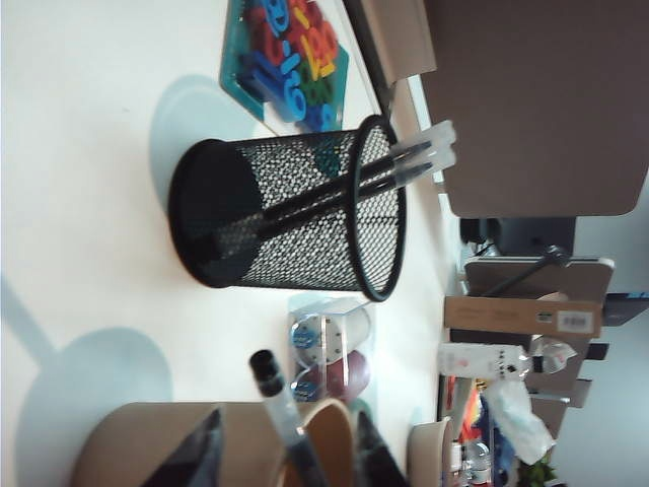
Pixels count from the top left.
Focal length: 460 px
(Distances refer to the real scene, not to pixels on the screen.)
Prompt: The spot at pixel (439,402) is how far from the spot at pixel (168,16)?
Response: ~86.7 centimetres.

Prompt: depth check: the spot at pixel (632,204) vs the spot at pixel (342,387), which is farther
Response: The spot at pixel (632,204).

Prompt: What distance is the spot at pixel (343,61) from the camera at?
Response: ~43.6 centimetres.

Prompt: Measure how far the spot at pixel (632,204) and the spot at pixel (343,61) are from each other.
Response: ~64.5 centimetres.

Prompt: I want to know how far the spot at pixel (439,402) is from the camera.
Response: ~92.2 centimetres.

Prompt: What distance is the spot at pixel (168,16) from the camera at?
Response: ~22.5 centimetres.

